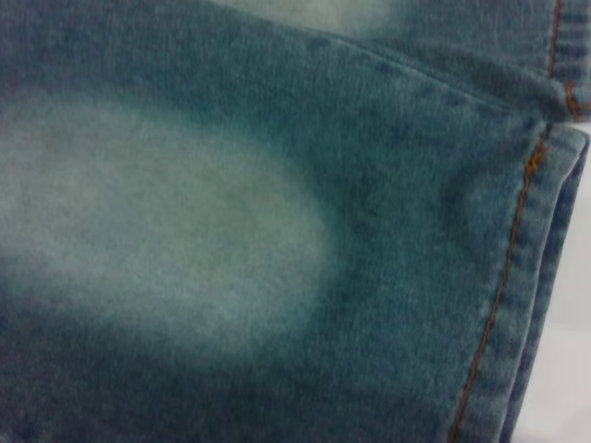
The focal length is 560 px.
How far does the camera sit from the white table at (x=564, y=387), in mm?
The depth is 220 mm.
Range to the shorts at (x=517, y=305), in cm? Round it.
22 cm, roughly.
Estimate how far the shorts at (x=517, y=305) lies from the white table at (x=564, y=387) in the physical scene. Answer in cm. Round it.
They're about 4 cm apart.
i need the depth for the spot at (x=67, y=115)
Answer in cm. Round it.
Depth: 25 cm.
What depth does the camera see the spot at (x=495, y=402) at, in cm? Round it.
That's 21 cm.
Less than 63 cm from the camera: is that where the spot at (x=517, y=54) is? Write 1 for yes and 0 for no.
1
